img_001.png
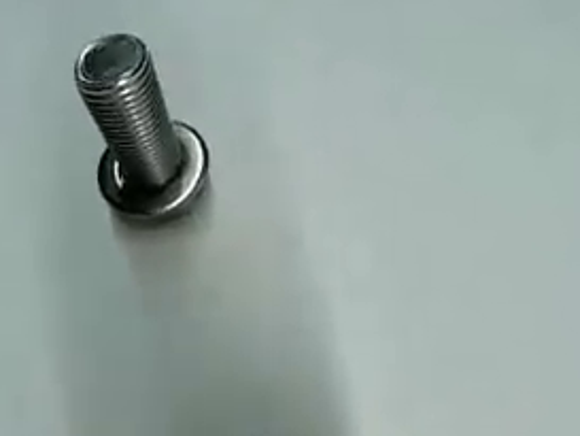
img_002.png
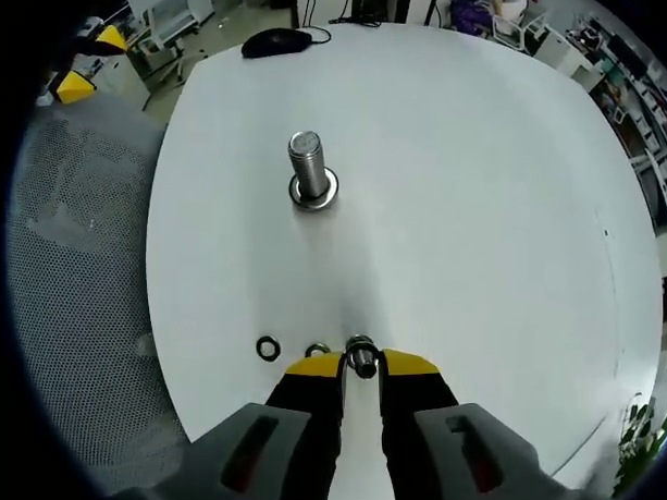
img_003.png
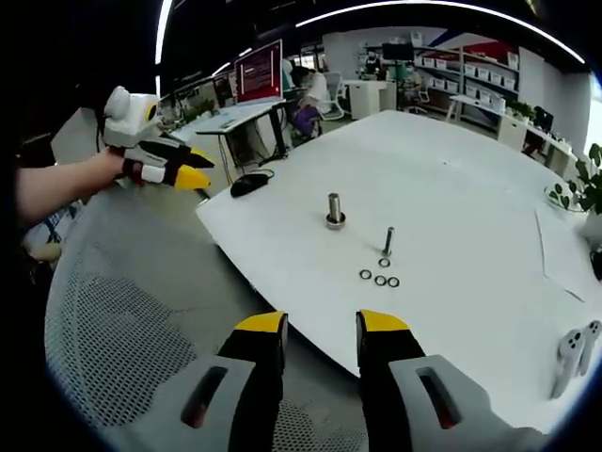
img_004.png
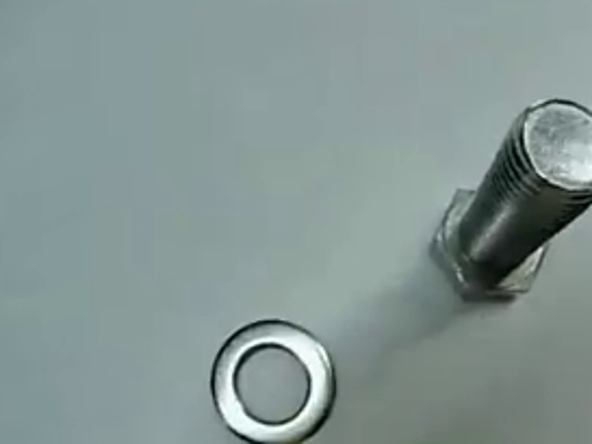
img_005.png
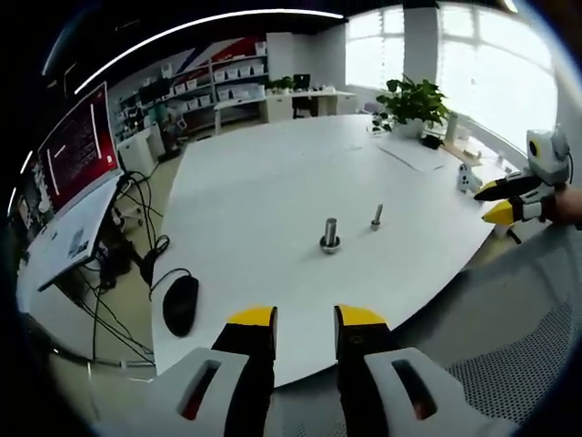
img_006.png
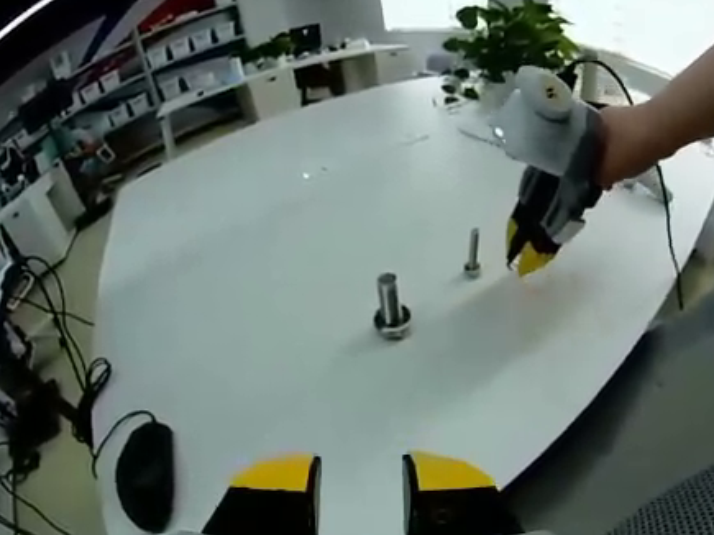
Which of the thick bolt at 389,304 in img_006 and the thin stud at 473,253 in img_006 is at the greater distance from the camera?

thin stud

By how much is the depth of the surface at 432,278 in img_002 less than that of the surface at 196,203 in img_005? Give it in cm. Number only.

32.9

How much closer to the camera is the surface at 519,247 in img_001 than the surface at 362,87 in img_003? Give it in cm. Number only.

242.5

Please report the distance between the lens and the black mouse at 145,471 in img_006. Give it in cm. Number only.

23.1

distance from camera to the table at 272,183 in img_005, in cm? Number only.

53.7

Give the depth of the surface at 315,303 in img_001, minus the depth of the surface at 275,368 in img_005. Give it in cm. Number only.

-6.5

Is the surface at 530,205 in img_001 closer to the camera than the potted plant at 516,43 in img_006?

yes

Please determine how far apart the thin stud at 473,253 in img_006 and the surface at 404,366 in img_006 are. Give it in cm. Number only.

15.2

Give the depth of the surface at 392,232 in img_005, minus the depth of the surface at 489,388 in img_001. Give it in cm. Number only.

24.7

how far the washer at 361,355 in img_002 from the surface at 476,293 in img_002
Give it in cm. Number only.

10.8

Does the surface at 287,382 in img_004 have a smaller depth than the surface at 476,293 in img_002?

yes

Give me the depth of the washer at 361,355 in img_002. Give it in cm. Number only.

11.4

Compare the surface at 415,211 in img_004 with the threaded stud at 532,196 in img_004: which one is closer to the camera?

threaded stud at 532,196 in img_004

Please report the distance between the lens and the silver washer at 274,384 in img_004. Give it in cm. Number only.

12.5

